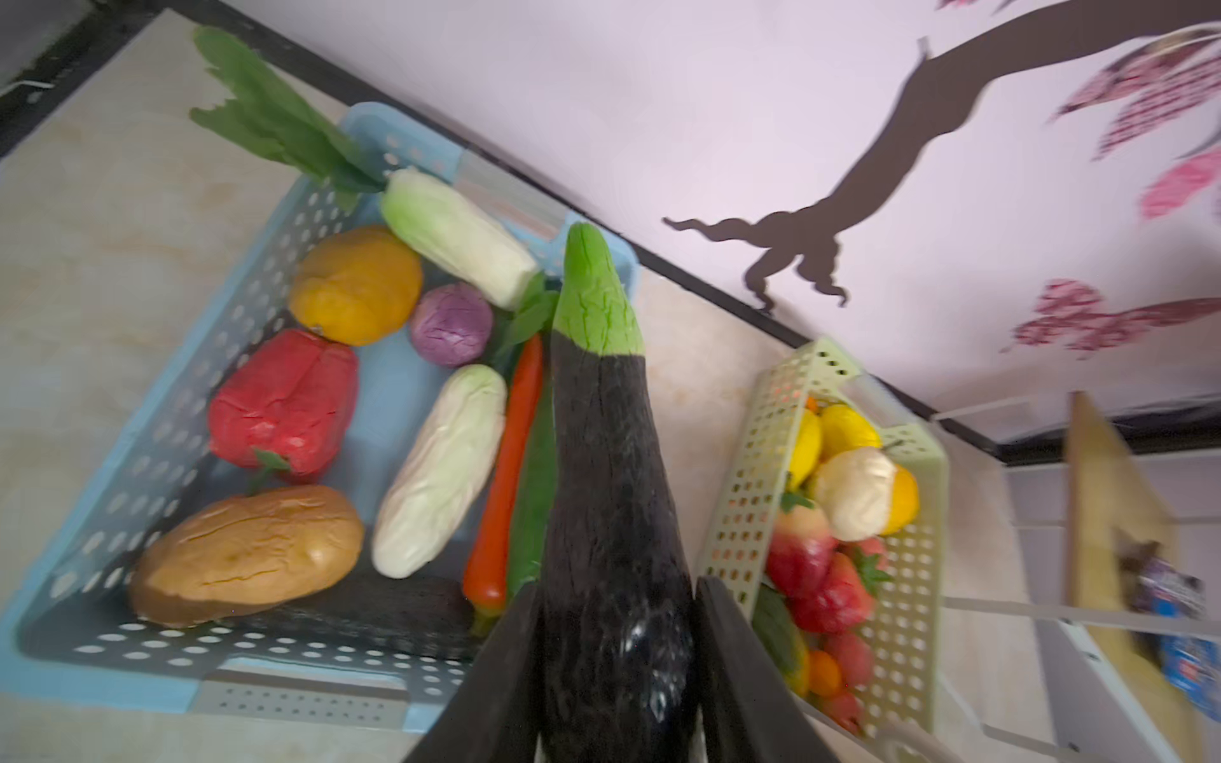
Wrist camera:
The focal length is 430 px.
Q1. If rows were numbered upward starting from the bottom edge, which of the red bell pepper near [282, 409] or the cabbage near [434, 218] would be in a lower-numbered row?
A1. the red bell pepper

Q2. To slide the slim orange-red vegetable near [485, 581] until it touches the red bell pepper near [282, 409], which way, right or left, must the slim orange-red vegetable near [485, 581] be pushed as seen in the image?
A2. left

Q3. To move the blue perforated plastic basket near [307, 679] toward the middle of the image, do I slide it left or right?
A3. right

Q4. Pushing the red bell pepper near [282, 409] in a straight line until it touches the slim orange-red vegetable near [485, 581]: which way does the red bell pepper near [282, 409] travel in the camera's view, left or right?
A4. right

